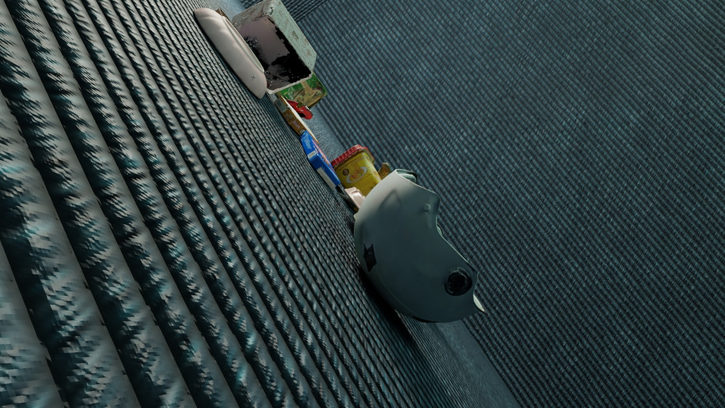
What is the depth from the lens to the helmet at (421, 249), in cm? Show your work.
Opposite edges: (388, 174), (459, 319)
Actual size across the line of sight ≈ 25.1 cm
Size in pixels = √((459 - 388)² + (319 - 174)²) = 161 px
Focal length ≈ 520 px
Depth = focal length × actual size / size in pixels = 520 × 25.1 / 161 = 81.1 cm
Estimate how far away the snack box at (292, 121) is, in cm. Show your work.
Opposite edges: (279, 97), (315, 140)
Actual size across the line of sight ≈ 13.7 cm
Size in pixels = √((315 - 279)² + (140 - 97)²) = 56 px
Depth = focal length × actual size / size in pixels = 520 × 13.7 / 56 = 127.2 cm
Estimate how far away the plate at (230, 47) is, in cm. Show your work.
Opposite edges: (201, 8), (264, 95)
Actual size across the line of sight ≈ 20.1 cm
Size in pixels = √((264 - 201)² + (95 - 8)²) = 107 px
Depth = focal length × actual size / size in pixels = 520 × 20.1 / 107 = 97.7 cm
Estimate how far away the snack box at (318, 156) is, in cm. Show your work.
Opposite edges: (303, 131), (341, 188)
Actual size across the line of sight ≈ 15.2 cm
Size in pixels = √((341 - 303)² + (188 - 131)²) = 69 px
Depth = focal length × actual size / size in pixels = 520 × 15.2 / 69 = 114.6 cm
